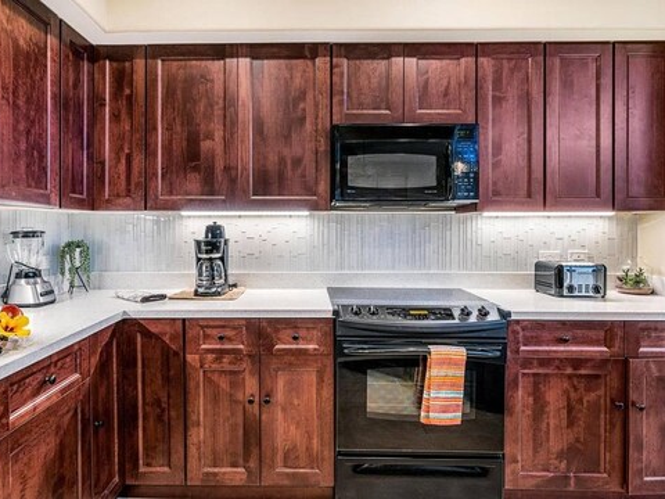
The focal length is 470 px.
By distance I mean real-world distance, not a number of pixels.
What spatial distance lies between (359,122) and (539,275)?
1.32 m

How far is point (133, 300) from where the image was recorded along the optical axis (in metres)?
2.27

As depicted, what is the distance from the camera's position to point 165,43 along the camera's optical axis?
7.81 feet

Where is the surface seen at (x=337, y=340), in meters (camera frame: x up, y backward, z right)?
(-0.41, -2.15, 0.02)

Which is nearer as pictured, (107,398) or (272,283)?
(107,398)

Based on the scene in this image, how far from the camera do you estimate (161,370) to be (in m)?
2.11

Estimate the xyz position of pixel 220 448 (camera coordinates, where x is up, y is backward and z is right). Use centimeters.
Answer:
(-91, -214, -51)

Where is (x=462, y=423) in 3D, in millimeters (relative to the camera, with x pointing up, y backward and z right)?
(-782, -2191, 576)

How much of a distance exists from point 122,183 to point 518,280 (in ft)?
7.51

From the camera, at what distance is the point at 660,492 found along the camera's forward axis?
2.25 m

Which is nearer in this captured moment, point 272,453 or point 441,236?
point 272,453

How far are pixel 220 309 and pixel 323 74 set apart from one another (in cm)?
129

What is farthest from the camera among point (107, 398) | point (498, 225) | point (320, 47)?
point (498, 225)

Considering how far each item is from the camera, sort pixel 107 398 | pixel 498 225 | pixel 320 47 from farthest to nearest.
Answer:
pixel 498 225
pixel 320 47
pixel 107 398

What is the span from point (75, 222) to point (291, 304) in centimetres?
146

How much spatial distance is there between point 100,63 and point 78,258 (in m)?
1.06

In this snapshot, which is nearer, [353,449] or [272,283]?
[353,449]

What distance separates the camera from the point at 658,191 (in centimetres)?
260

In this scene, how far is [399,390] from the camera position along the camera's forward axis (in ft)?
7.11

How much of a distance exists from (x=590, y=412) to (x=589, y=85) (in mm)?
1611

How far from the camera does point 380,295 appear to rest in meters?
2.51

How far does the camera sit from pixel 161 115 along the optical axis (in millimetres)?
2382

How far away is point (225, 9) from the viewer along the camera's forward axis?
2280 millimetres
